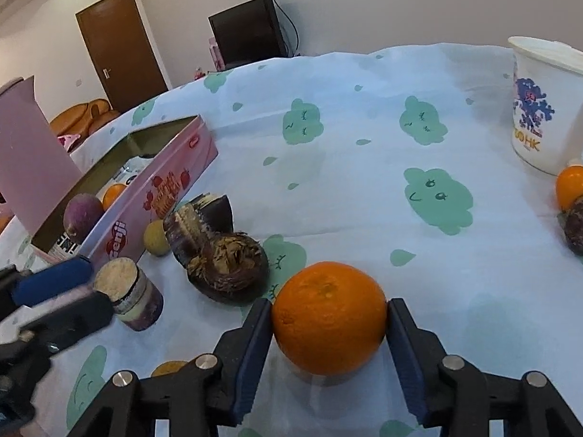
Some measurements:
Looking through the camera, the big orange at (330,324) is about 4 inches away.
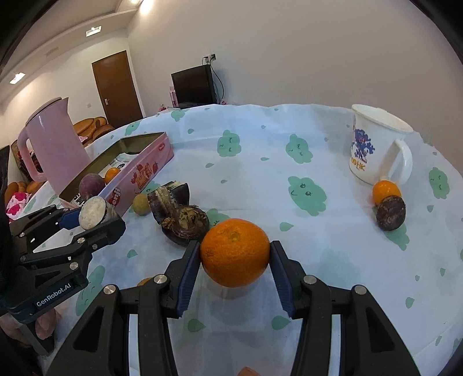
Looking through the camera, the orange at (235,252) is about 4 inches away.
